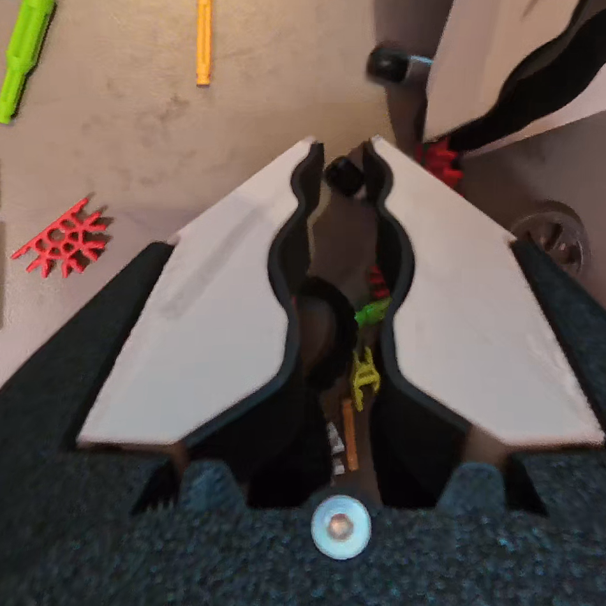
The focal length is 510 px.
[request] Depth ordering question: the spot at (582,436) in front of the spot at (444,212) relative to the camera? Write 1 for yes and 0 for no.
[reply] 1
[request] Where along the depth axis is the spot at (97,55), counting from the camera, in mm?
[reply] 127 mm
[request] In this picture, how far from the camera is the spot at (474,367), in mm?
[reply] 73 mm
